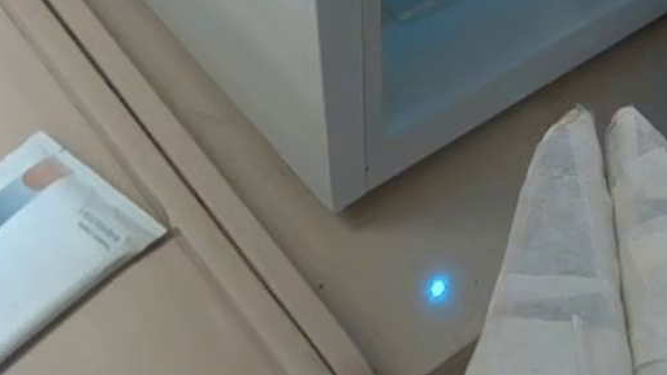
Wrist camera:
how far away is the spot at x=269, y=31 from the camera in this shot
About 38.7 cm
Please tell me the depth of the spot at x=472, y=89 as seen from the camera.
About 44.9 cm
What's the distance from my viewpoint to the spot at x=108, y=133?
About 47.7 cm
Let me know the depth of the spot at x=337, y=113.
About 38.7 cm
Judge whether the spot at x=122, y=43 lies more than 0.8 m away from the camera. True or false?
False
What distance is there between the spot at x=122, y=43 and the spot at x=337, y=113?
About 20.4 cm
